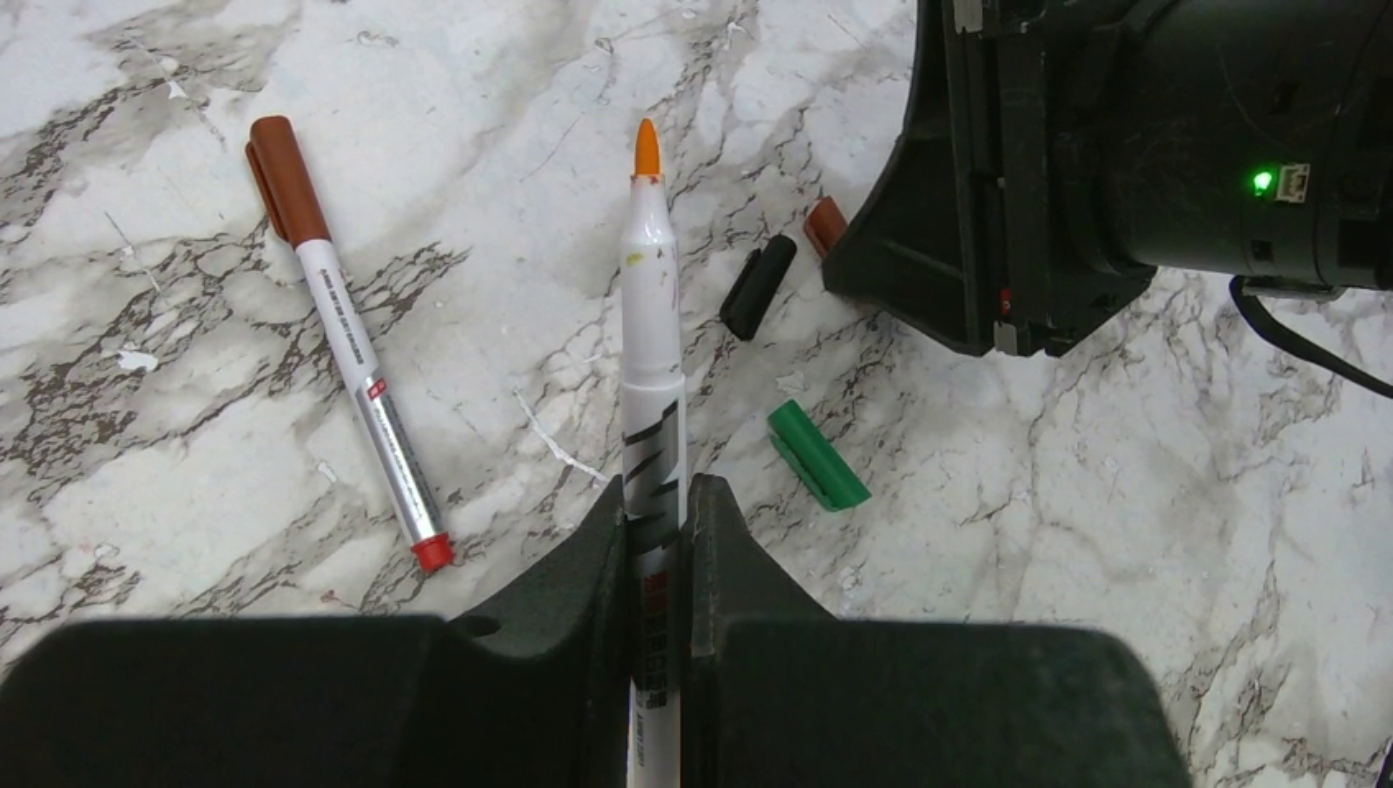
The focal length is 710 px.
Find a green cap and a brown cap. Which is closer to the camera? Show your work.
Green cap: at (805, 450), depth ≈ 23.4 cm
Brown cap: at (273, 151), depth ≈ 20.5 cm
Compare the depths: 20.5 < 23.4
Closer to the camera: brown cap
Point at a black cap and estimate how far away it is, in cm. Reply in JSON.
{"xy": [766, 263], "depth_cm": 25.0}
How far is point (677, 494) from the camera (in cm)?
11.0
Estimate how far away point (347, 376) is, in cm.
19.7
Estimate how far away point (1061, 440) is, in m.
0.28
